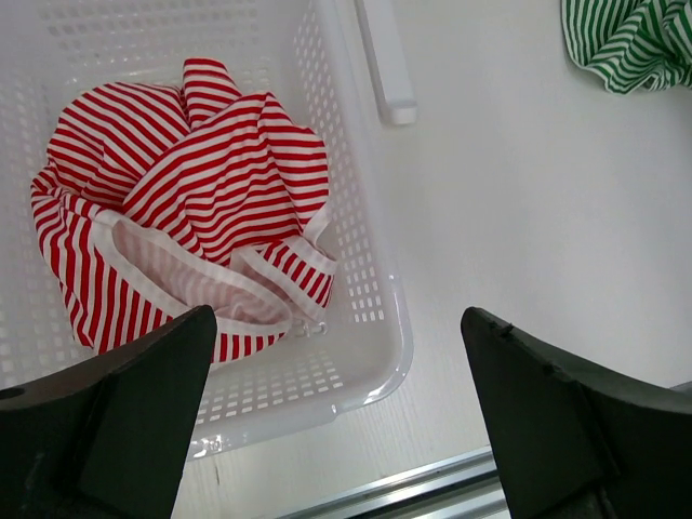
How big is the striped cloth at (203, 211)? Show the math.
Actual span ≈ 20.5 cm
Edges: (46, 259), (326, 174)
Span in pixels = √((326 − 46)² + (259 − 174)²) = 293 px
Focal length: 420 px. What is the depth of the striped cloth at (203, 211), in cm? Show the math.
Depth = focal length × actual span ÷ span in pixels = 420 × 20.5 ÷ 293 = 29.4 cm
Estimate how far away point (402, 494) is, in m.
0.369
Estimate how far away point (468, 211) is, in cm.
41.3
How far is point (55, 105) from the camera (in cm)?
35.3
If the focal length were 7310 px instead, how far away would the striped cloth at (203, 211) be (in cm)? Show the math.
Depth = focal length × actual span ÷ span in pixels = 7310 × 20.5 ÷ 293 = 511.5 cm
